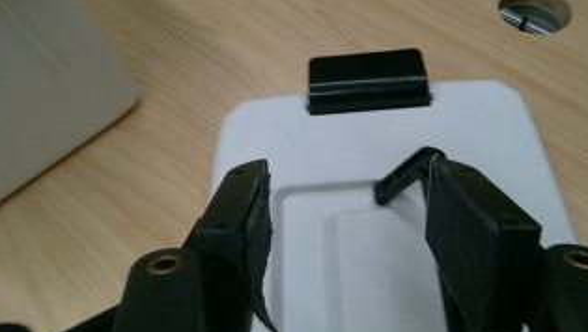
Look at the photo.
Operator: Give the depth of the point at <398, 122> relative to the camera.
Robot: ~8.7 inches.
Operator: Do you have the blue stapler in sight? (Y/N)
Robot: N.
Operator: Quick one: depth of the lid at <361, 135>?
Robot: ~8.7 inches.
